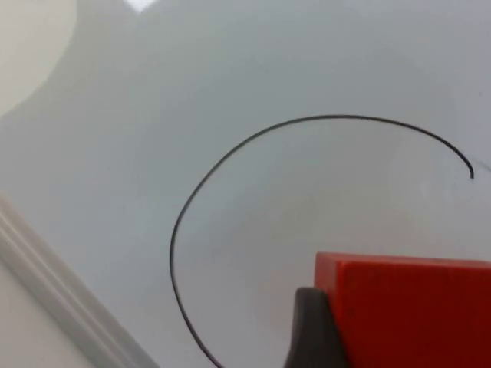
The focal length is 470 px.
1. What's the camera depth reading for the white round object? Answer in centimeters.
21.3 centimeters
